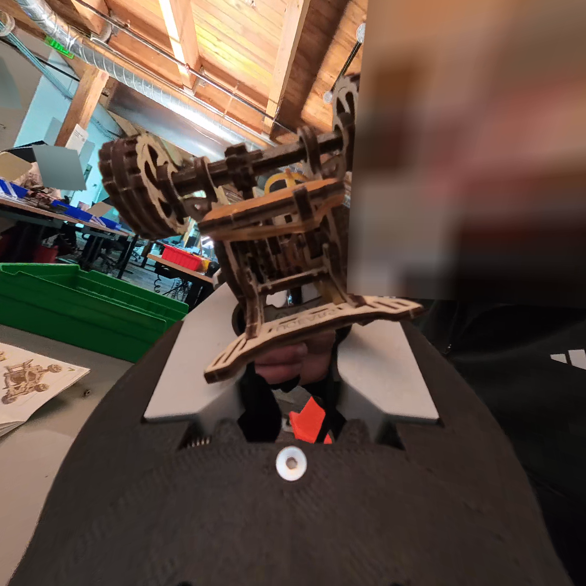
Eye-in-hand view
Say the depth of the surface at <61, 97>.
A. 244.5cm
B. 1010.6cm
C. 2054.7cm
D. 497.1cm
D. 497.1cm
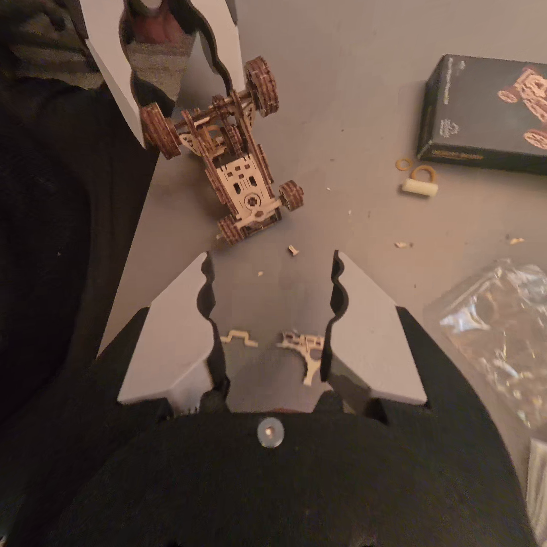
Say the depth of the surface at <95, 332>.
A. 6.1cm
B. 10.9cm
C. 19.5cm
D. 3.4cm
C. 19.5cm
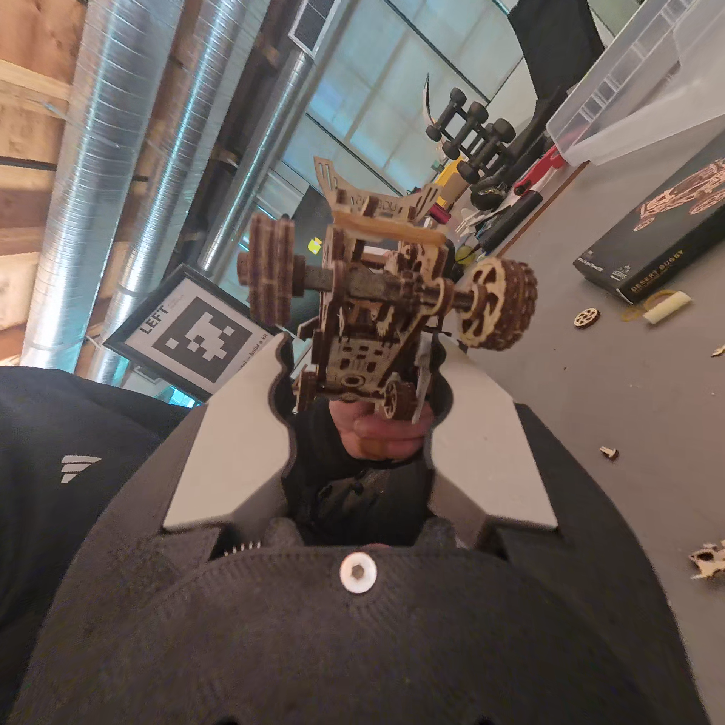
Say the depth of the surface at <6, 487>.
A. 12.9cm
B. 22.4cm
B. 22.4cm
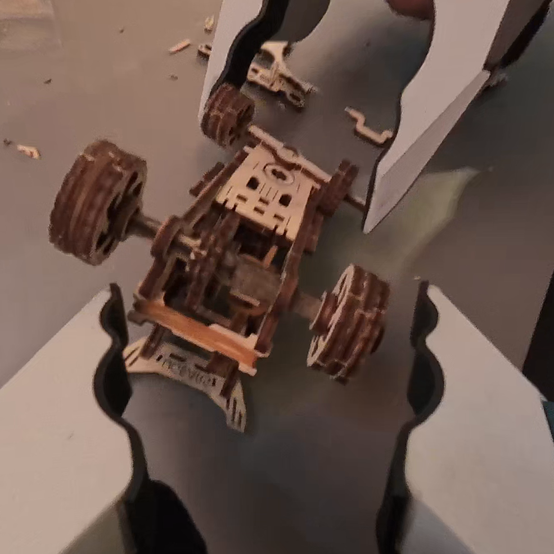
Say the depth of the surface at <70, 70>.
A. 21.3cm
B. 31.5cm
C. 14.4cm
A. 21.3cm
